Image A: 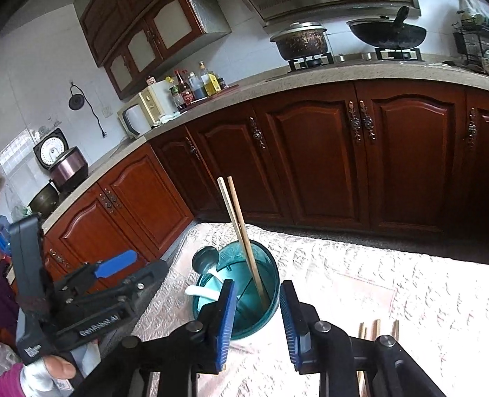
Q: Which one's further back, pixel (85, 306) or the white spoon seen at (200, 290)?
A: the white spoon seen at (200, 290)
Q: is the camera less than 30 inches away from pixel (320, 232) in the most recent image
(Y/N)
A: N
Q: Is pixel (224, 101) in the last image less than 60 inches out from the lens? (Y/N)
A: Y
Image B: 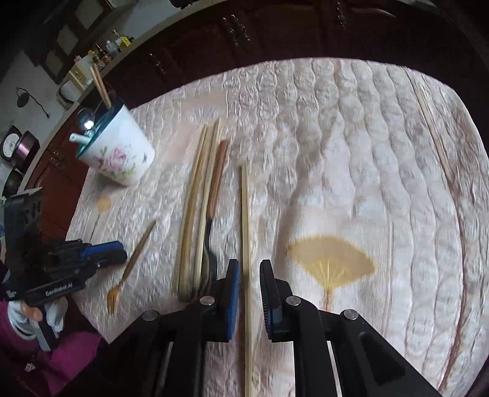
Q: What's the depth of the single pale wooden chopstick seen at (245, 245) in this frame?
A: 6.4 inches
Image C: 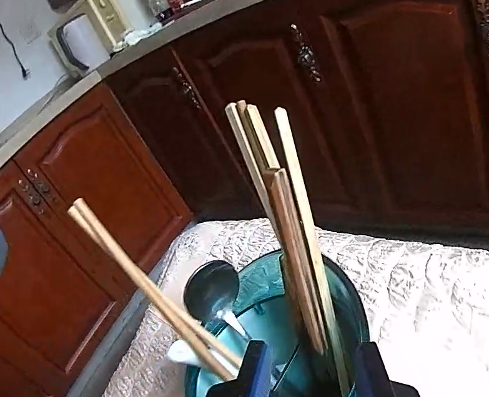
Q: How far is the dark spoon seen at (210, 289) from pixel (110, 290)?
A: 47.3 inches
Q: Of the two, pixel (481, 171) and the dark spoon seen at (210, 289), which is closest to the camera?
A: the dark spoon seen at (210, 289)
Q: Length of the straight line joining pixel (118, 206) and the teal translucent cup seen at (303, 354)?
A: 47.2 inches
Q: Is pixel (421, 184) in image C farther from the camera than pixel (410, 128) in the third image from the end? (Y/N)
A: Y
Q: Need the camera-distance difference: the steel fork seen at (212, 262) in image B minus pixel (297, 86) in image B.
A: -1.6 inches
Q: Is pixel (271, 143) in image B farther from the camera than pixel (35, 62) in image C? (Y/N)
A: N
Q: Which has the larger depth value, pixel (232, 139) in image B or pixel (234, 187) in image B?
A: pixel (232, 139) in image B
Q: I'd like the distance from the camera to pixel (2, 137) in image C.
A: 51.5 inches
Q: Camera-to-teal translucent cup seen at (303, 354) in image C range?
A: 9.2 inches
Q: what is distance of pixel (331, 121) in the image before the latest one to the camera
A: 7.4 inches
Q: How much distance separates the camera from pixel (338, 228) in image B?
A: 5.5 inches
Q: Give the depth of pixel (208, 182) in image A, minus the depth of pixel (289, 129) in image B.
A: 40.7 inches
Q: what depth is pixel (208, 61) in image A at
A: 51.6 inches
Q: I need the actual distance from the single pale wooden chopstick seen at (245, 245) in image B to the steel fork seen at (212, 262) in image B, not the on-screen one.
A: 1.4 inches
